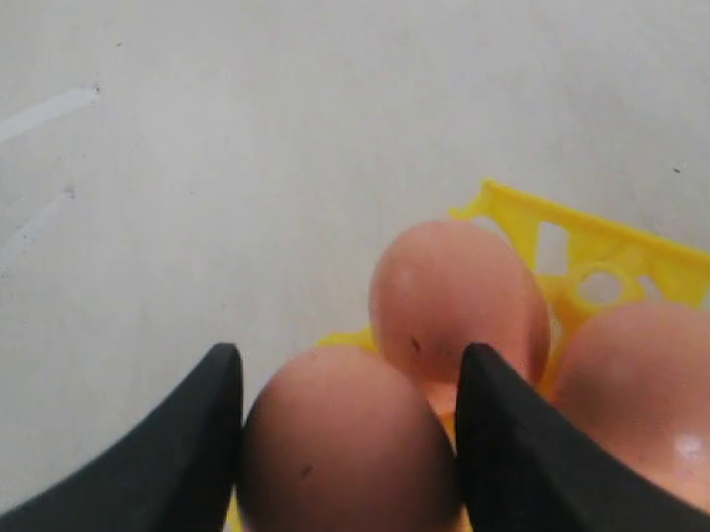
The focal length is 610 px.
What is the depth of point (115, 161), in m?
0.313
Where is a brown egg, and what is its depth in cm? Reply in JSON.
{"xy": [349, 461], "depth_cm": 9.4}
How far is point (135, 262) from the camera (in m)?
0.268
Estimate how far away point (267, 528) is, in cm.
9.4
